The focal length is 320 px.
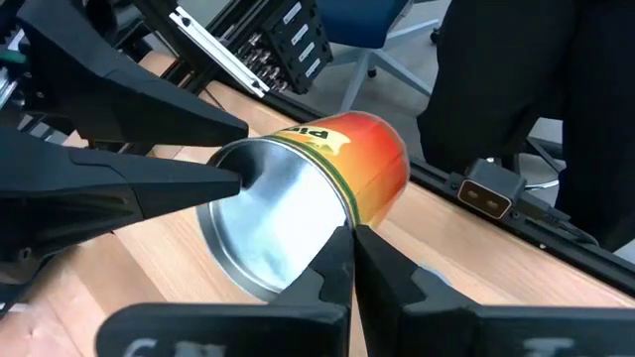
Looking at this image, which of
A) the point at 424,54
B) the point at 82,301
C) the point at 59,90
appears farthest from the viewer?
the point at 424,54

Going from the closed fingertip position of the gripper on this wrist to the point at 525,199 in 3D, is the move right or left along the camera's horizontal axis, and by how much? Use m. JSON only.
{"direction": "right", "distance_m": 0.161}

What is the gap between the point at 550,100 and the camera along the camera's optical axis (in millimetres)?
556

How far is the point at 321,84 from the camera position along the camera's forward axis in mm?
1500

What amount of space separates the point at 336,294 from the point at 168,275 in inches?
12.76

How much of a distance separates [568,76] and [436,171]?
384mm

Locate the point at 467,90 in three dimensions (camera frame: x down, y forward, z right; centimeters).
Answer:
(-15.8, 54.9, 25.3)

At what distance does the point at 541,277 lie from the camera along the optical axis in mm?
285

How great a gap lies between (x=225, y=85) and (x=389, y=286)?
1.622 feet

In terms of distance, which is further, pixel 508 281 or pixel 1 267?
pixel 508 281

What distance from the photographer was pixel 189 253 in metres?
0.337

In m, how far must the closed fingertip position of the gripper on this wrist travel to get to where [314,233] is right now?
0.028

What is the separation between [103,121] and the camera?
0.434ft

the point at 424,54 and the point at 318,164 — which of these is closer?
the point at 318,164

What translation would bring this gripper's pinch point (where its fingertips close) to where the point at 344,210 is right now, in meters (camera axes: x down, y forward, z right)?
(-0.009, 0.007, -0.001)

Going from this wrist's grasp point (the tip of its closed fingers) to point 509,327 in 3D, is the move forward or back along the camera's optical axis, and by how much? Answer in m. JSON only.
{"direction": "back", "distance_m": 0.074}

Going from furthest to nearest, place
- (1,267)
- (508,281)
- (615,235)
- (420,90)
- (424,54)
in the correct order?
(424,54), (420,90), (615,235), (508,281), (1,267)

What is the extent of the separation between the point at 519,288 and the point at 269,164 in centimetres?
27.2

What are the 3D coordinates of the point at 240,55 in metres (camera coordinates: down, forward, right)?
(-0.215, 0.538, -0.134)

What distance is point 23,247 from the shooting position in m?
0.103

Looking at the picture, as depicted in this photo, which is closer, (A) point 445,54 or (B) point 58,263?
(B) point 58,263

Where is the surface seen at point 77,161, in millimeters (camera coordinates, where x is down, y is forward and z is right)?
(-7, 97, -74)

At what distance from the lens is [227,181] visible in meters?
0.115

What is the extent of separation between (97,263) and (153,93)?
40.6cm

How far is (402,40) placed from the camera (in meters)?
1.359

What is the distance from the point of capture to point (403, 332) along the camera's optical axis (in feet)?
0.189

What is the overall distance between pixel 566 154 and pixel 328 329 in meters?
0.687
